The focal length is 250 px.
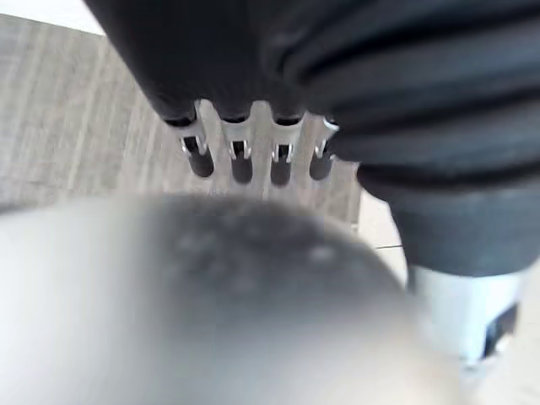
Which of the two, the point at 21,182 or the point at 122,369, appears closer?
the point at 122,369

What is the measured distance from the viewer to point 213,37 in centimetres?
6.1

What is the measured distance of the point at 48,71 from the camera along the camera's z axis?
643 millimetres

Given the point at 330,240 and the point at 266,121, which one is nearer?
the point at 330,240

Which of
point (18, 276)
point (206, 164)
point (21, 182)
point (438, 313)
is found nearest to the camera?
point (438, 313)

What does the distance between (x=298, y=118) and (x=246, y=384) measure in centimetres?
11.4

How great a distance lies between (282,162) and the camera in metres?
0.171

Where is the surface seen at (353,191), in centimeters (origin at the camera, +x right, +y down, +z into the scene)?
(22.2, -5.3, 75.6)

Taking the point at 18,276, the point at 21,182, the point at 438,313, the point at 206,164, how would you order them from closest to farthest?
the point at 438,313
the point at 18,276
the point at 206,164
the point at 21,182

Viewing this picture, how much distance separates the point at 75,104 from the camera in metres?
0.644

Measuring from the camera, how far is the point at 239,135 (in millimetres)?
148

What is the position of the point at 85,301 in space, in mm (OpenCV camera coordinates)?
(-78, 37, 102)

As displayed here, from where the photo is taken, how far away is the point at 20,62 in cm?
63.2

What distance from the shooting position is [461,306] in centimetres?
7.9

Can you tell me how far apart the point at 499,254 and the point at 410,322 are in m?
0.031

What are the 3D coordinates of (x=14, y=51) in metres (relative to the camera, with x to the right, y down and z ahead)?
(-0.675, -0.402, 0.632)

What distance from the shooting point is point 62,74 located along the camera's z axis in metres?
0.648

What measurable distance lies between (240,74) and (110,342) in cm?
10.4

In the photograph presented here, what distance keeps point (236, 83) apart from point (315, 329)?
7.5cm

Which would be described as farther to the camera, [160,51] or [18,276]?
[18,276]

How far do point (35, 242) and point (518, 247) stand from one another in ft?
0.576

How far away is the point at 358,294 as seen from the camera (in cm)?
8.0

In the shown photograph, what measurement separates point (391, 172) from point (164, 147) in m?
0.706
